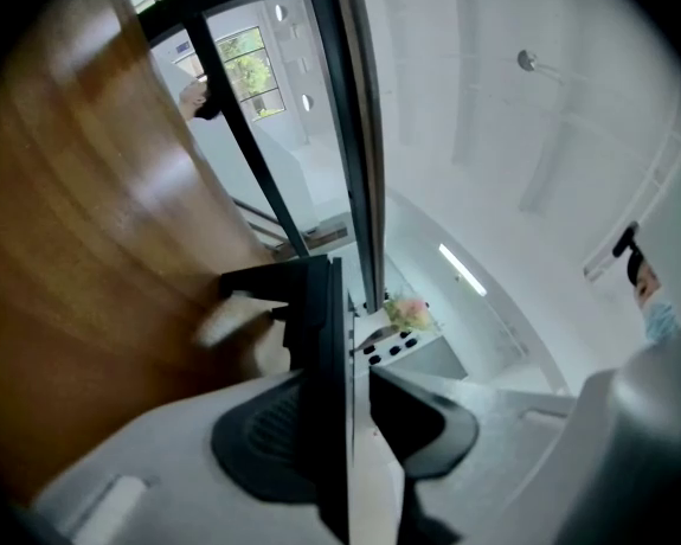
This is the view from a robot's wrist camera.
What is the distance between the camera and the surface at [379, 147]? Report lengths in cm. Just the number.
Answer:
34
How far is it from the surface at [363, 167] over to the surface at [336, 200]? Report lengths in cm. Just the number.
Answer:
353
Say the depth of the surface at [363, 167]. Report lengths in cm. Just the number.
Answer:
37
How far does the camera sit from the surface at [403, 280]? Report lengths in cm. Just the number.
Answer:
424
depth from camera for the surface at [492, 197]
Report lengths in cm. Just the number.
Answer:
223
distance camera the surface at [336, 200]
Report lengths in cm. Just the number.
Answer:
366
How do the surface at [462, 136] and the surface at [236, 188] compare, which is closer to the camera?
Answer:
surface at [236, 188]
